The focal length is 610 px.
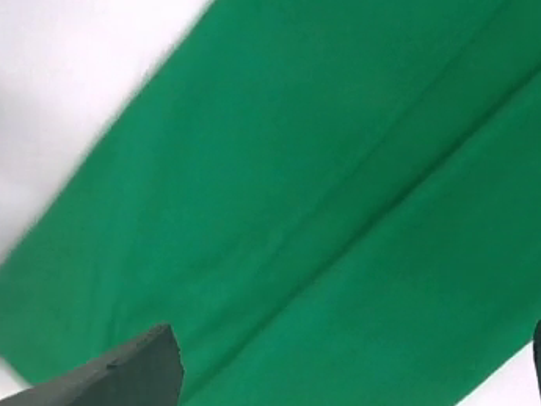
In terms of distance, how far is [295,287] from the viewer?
0.322 meters

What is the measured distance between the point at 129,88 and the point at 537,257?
232 mm

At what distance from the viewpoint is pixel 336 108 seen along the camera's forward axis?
31.1 centimetres

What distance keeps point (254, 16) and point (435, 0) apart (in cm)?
9.0

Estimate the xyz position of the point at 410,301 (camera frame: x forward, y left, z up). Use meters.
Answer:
(0.307, -0.072, -0.052)

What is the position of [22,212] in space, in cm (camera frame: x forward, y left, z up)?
(36.8, 13.8, -0.7)

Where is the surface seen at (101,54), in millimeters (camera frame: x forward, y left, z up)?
(350, 89, 78)

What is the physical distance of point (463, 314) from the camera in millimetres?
301

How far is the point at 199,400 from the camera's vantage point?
34.1cm

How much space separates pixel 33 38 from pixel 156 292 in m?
0.152

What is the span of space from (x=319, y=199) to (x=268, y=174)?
2.9 cm

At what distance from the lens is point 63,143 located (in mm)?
358

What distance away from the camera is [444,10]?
0.957 ft

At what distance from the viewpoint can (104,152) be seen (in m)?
0.346

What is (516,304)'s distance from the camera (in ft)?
0.961

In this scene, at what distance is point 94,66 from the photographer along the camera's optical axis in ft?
1.152

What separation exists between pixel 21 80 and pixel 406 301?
242mm

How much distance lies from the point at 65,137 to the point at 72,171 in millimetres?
19
